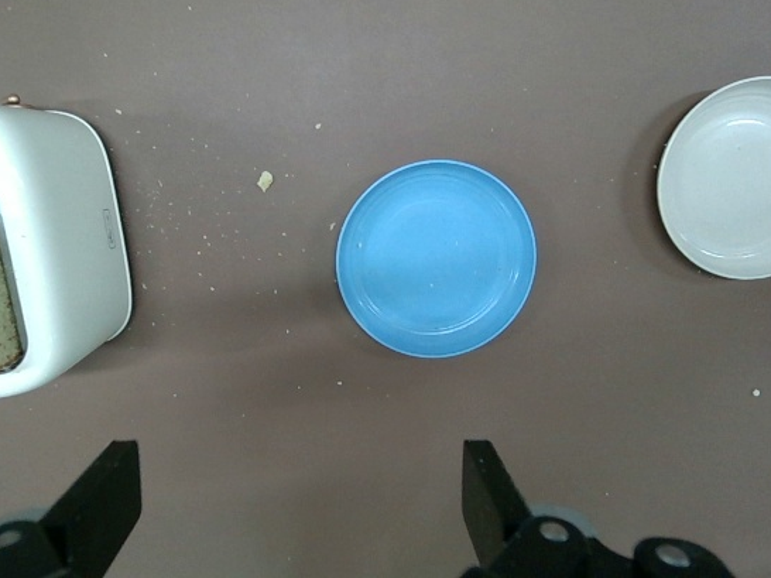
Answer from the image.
If this photo were printed and then turned round through a half circle, which side would the toaster be on, right or left?
A) left
B) right
Answer: B) right
Suppose I mirror this picture across its vertical axis. Would the toaster then appear on the left or right?
A) left
B) right
Answer: B) right
